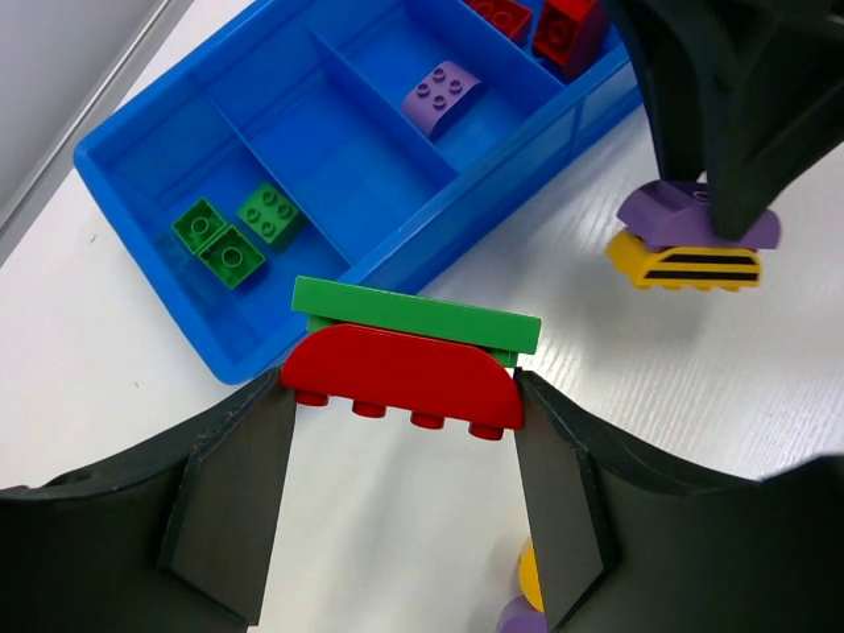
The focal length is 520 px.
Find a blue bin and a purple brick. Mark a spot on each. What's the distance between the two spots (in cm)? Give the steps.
Blue bin: at (288, 98), depth ~ 38.9 cm
Purple brick: at (450, 91), depth ~ 35.6 cm
Gap across the image ~ 12.2 cm
Depth gap = 38.9 - 35.6 = 3.3 cm
Straight-line distance = sqrt(gap across the image**2 + depth gap**2) = sqrt(12.2**2 + 3.3**2) = 12.6 cm
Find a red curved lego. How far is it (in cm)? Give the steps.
Position in the image: (438, 379)
Opposite edges: (289, 357), (519, 400)
Size in pixels = sqrt((519 - 289)**2 + (400 - 357)**2) = 234 px
Physical size ~ 5.9 cm
Depth = focal length * physical size / size in pixels = 520 * 5.9 / 234 = 13.1 cm
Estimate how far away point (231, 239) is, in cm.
35.4
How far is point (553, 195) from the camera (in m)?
0.351
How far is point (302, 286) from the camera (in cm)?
13.1
